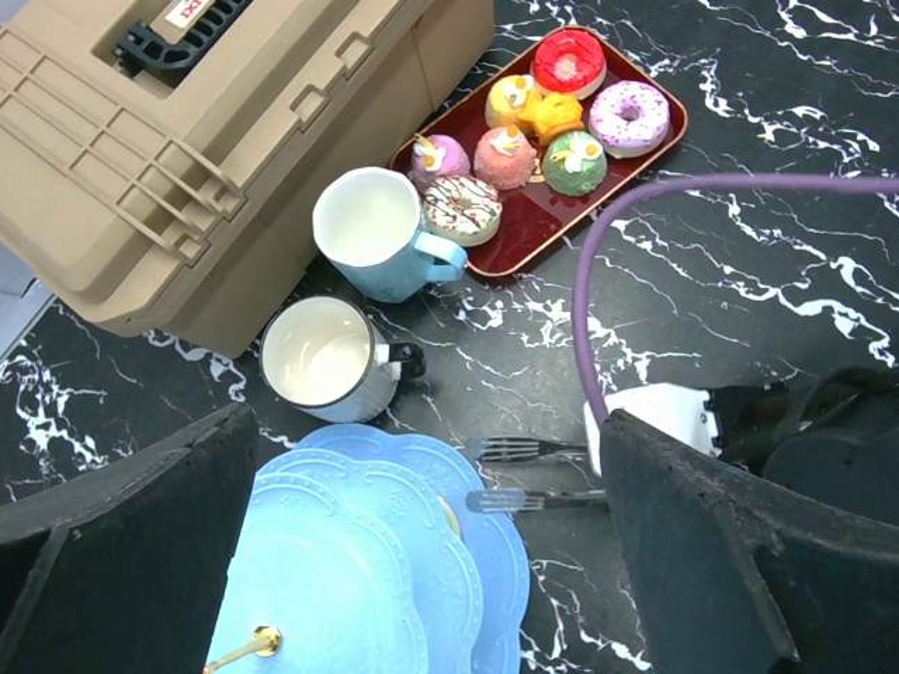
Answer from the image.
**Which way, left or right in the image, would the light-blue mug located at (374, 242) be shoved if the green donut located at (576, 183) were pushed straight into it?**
left

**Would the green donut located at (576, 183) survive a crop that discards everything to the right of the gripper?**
no

